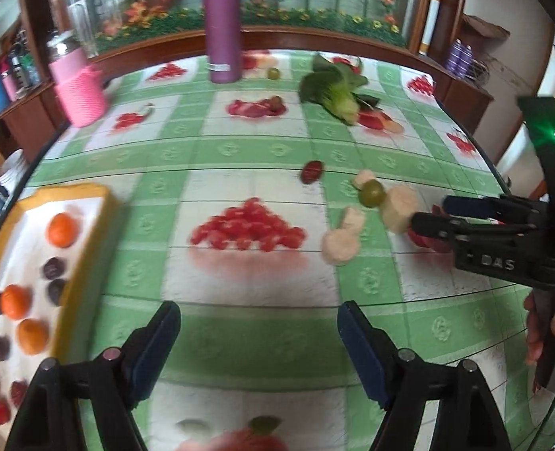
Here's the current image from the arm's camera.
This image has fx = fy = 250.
Prompt: Would the spot at [431, 249] be farther from the viewpoint than the yellow-rimmed white tray at [75, 192]?
Response: yes

Prompt: depth of the spot at [349, 284]
(in cm) A rough figure will do.
Response: 18 cm

Prompt: The spot at [179, 146] is how far from the camera? (in cm) A rough figure will do.
Response: 26 cm

Prompt: Is the spot at [252, 179] in excess of 50 cm from the lens?
Response: no

Prompt: quick q: the spot at [291, 212] under 10 cm from the cam?
Response: no

Prompt: Looking at this photo, what's the depth of the spot at [157, 295]? (in cm) A rough figure will do.
Response: 16 cm

